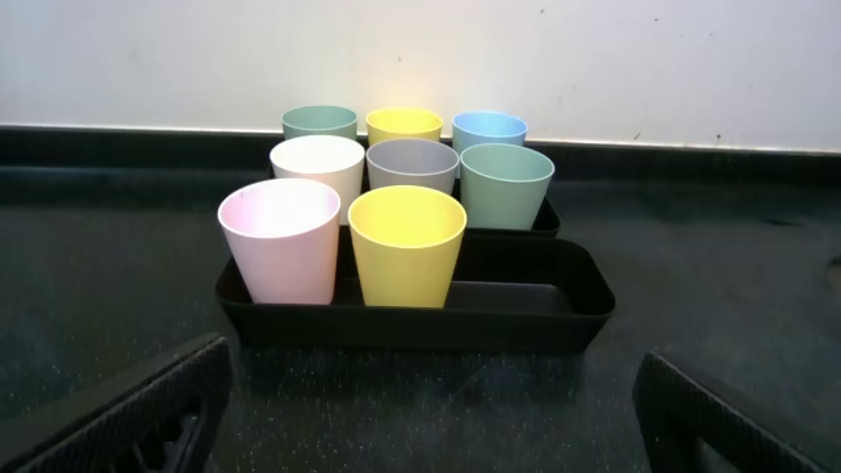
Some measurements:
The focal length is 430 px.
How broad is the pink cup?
Roughly 65 mm.
